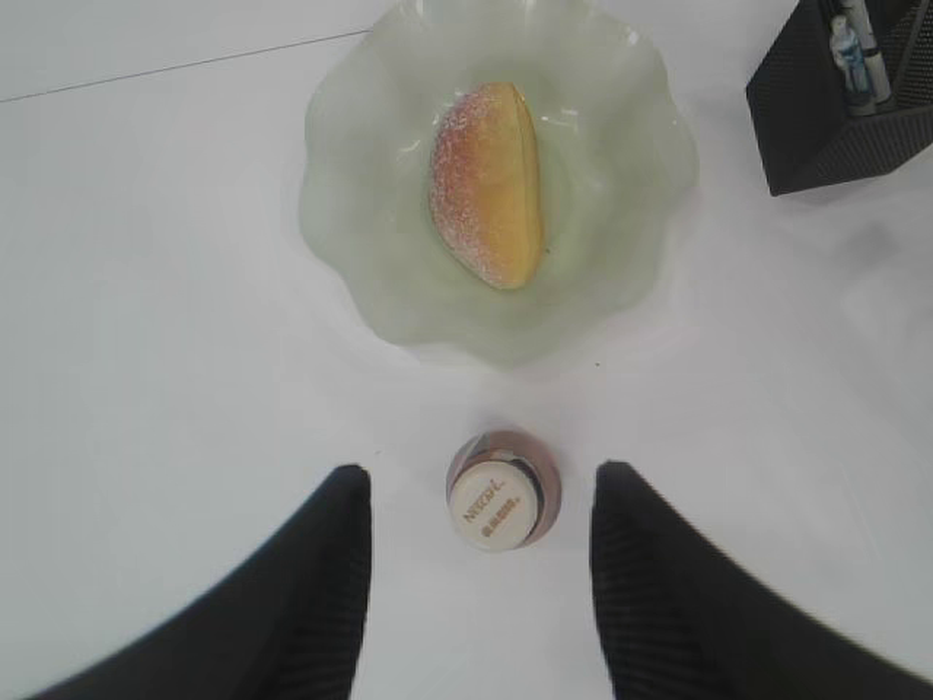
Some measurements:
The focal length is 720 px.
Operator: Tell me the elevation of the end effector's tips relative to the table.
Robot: 30.9 centimetres
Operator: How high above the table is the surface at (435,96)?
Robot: 1.8 centimetres
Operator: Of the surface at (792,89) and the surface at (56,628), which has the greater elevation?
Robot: The surface at (792,89)
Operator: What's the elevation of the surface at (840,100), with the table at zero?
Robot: 10.3 centimetres
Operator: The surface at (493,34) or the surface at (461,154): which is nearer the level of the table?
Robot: The surface at (493,34)
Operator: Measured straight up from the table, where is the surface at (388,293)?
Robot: 4.0 centimetres
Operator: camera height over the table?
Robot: 43.2 centimetres
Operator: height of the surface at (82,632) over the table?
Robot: 0.0 centimetres
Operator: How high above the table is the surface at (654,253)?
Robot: 4.6 centimetres
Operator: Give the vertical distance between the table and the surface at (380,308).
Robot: 4.8 centimetres
